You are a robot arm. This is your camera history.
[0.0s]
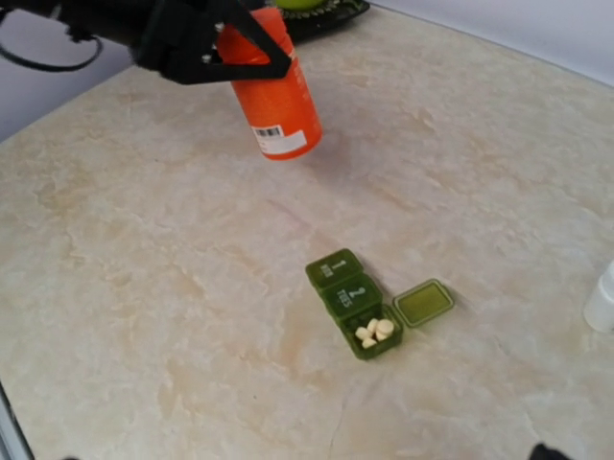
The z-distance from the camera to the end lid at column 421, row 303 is 35 centimeters.
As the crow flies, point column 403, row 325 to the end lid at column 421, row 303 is 2 centimeters.
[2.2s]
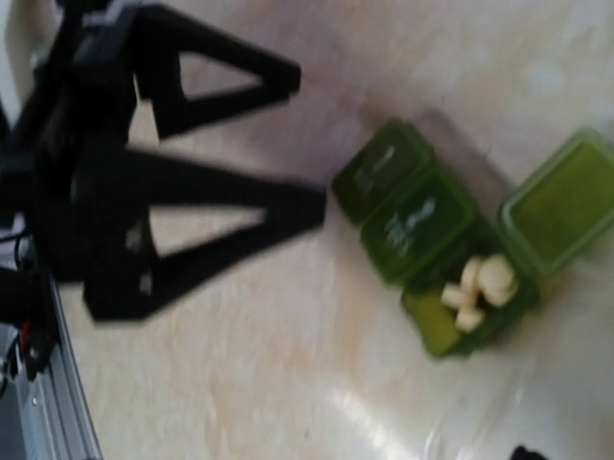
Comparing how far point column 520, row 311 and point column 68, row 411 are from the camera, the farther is point column 68, row 411.
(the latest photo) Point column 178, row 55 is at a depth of 21 centimeters.
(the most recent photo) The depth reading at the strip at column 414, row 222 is 17 centimeters.
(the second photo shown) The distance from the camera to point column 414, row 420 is 17 centimeters.
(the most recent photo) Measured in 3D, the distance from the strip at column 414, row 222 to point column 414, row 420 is 7 centimeters.
